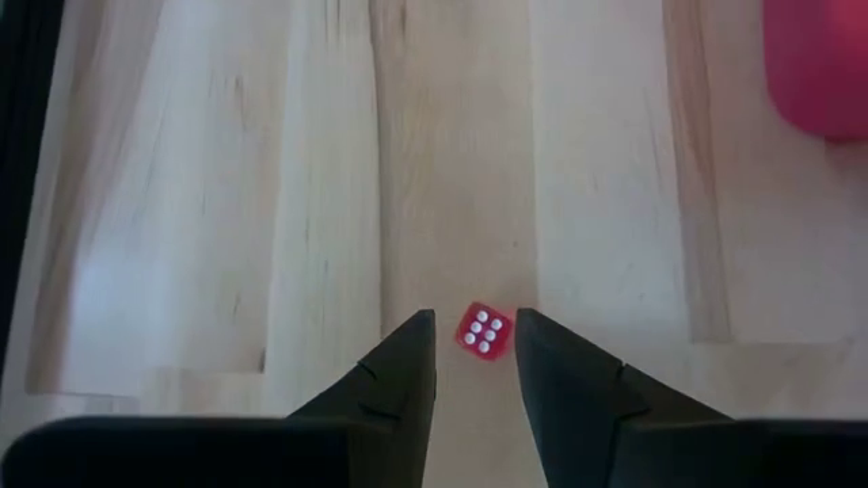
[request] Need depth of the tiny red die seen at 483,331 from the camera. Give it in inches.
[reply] Around 5.0 in
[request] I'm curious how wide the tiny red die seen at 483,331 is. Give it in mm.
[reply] Around 15 mm
